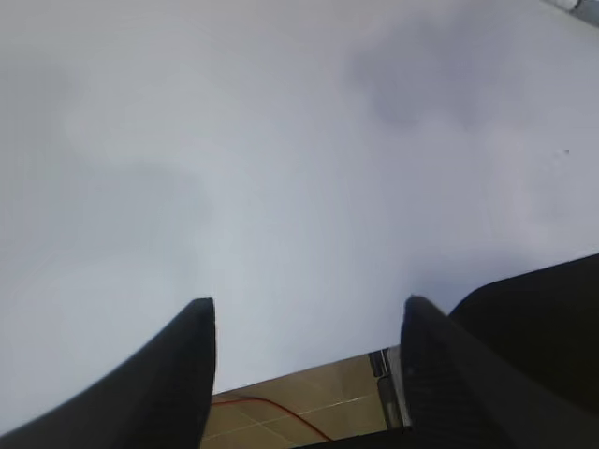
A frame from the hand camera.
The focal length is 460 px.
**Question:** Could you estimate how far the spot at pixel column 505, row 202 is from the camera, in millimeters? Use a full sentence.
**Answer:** The range from the camera to the spot at pixel column 505, row 202 is 308 millimeters.

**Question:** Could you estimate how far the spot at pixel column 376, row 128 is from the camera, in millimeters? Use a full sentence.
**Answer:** The range from the camera to the spot at pixel column 376, row 128 is 311 millimeters.

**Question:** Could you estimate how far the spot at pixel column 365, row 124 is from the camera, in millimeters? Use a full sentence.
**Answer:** The range from the camera to the spot at pixel column 365, row 124 is 311 millimeters.

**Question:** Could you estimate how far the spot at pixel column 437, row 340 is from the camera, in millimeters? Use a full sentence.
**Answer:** The range from the camera to the spot at pixel column 437, row 340 is 93 millimeters.

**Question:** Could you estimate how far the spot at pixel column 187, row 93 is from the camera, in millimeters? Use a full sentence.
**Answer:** The range from the camera to the spot at pixel column 187, row 93 is 319 millimeters.

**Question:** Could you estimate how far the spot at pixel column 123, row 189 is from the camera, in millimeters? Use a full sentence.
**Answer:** The range from the camera to the spot at pixel column 123, row 189 is 326 millimeters.

